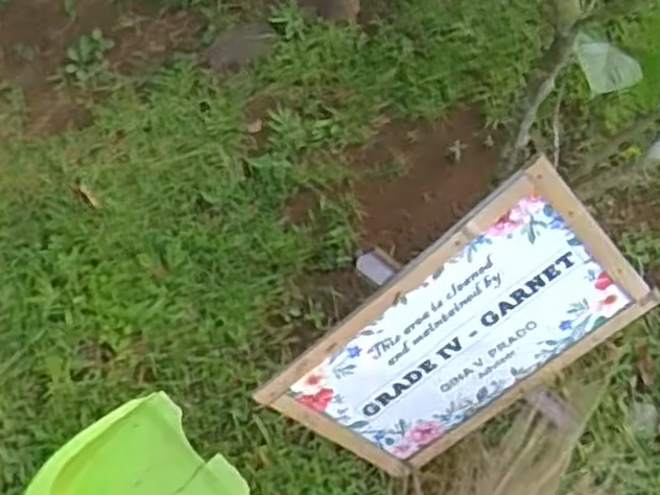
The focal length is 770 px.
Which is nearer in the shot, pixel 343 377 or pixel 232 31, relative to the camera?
pixel 343 377

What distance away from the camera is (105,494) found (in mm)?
1118

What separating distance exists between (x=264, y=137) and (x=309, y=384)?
2.077 feet

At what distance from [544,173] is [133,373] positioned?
0.750 metres

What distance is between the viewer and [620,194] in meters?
1.437

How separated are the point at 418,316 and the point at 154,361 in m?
0.508

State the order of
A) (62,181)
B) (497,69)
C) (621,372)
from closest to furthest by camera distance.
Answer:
(621,372)
(62,181)
(497,69)

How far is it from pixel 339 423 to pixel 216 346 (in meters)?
0.304

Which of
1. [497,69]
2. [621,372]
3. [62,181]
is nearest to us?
[621,372]

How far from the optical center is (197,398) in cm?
126.4

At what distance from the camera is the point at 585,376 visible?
1.201 m

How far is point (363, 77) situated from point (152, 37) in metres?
0.473

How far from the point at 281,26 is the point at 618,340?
905 mm

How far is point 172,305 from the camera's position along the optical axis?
132.6 cm

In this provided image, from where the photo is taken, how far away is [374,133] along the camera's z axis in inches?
59.27

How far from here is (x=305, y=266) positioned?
1.361m

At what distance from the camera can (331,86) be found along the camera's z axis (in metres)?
1.563

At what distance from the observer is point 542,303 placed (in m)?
1.031

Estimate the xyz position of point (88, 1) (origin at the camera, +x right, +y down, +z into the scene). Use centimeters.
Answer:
(-52.7, -53.7, 167.1)

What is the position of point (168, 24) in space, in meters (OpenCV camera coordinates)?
(-0.347, -0.480, 1.650)

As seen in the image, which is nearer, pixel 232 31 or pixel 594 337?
pixel 594 337

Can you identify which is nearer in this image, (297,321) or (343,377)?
(343,377)

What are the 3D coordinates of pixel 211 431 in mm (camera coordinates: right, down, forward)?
(-190, 295, 1235)
